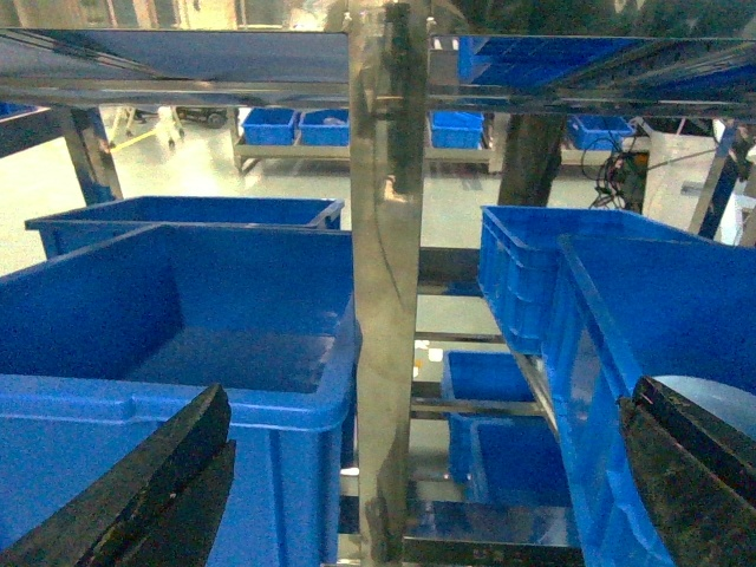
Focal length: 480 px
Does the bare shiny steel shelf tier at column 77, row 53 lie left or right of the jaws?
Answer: left
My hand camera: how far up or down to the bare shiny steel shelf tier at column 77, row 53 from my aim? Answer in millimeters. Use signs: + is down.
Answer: -45
